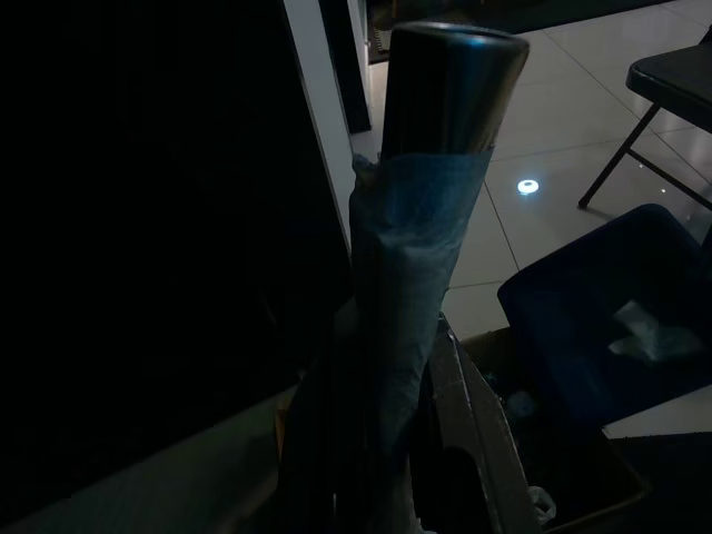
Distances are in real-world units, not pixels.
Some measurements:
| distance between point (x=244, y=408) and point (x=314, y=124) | 59.4 centimetres |
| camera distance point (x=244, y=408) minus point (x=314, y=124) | 30.7 centimetres |
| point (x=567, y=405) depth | 62.3 centimetres |
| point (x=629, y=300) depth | 63.5 centimetres |
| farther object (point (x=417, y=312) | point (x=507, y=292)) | point (x=507, y=292) |
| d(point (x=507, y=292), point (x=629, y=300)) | 17.4 centimetres |
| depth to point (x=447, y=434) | 6.5 centimetres |
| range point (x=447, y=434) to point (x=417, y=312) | 1.8 centimetres |
